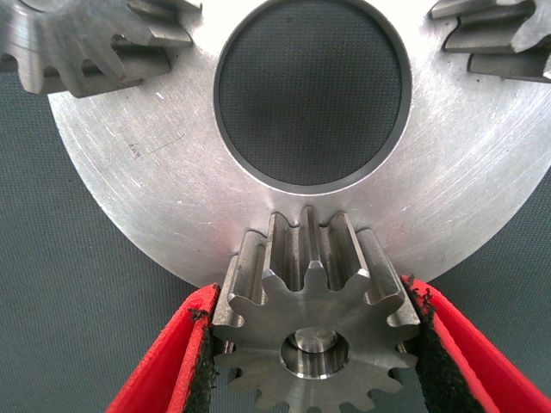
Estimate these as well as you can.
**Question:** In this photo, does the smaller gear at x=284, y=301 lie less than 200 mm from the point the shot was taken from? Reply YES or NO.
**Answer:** YES

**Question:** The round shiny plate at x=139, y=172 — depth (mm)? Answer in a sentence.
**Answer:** The z-distance from the camera to the round shiny plate at x=139, y=172 is 91 mm.

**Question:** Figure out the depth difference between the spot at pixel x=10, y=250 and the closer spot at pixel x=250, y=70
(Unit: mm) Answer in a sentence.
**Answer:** In this image, the spot at pixel x=10, y=250 is behind the spot at pixel x=250, y=70 by roughly 27 mm.

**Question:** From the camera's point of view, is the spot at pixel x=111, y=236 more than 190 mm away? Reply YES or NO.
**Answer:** NO

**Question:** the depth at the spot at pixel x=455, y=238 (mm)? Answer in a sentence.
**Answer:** The camera is separated from the spot at pixel x=455, y=238 by 100 mm.

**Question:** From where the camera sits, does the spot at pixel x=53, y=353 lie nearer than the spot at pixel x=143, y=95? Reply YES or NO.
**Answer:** NO

